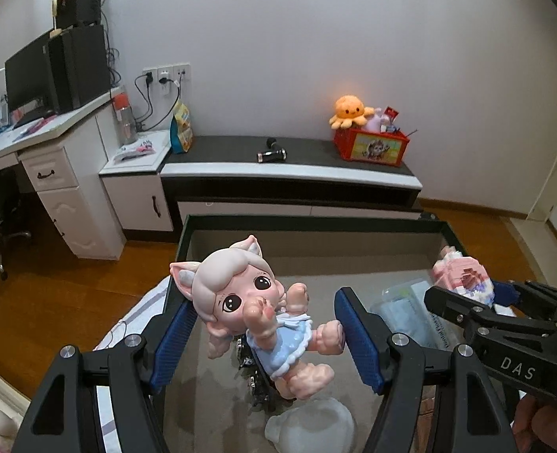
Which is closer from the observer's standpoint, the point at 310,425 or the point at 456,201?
the point at 310,425

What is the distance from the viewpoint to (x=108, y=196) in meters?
0.938

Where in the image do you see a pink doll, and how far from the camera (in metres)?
(258, 308), 0.081 metres

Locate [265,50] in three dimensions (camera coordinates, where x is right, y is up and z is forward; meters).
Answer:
(-0.046, 0.804, 0.899)

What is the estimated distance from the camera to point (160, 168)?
908mm

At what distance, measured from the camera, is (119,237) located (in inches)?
41.72

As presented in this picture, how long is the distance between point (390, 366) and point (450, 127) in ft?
5.483

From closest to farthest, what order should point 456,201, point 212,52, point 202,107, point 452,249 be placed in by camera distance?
point 452,249 → point 212,52 → point 202,107 → point 456,201

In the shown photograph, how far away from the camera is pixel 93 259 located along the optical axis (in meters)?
1.017

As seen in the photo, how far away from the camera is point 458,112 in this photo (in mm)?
1087

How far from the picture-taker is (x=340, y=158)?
110.2cm

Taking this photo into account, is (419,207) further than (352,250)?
Yes

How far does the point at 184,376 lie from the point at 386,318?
0.558 ft

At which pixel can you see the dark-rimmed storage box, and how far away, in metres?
[309,222], 0.222 metres

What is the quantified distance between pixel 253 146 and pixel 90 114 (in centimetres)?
78.0

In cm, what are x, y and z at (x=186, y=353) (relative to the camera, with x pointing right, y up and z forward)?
(-7.2, -10.2, 16.6)

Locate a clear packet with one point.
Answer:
(408, 315)

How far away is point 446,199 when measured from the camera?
157.5cm

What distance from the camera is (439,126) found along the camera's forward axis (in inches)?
46.06

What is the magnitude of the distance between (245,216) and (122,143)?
115.5cm
